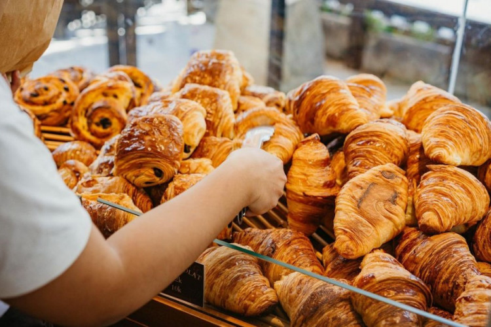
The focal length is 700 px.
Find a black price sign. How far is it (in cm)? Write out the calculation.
Pixel: (189, 286)
Opposite edges: (179, 299), (203, 265)
Apparent size = sqrt((203 - 179)^2 + (299 - 265)^2) = 42 px
Physical size: about 5.1 cm
Distance from the camera = focal length * physical size / apparent size = 700 * 5.1 / 42 = 85.0 cm
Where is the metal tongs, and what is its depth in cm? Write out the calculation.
Pixel: (258, 143)
Opposite edges: (238, 223), (260, 126)
Apparent size = sqrt((260 - 238)^2 + (223 - 126)^2) = 99 px
Physical size: about 14.6 cm
Distance from the camera = focal length * physical size / apparent size = 700 * 14.6 / 99 = 103.2 cm
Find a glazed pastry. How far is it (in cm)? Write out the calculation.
Pixel: (309, 185)
Opposite edges: (306, 233), (315, 134)
Apparent size = sqrt((315 - 306)^2 + (233 - 134)^2) = 99 px
Physical size: about 13.7 cm
Distance from the camera = focal length * physical size / apparent size = 700 * 13.7 / 99 = 96.9 cm
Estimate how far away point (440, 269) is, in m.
0.82
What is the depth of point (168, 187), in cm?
96.8
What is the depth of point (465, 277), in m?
0.80
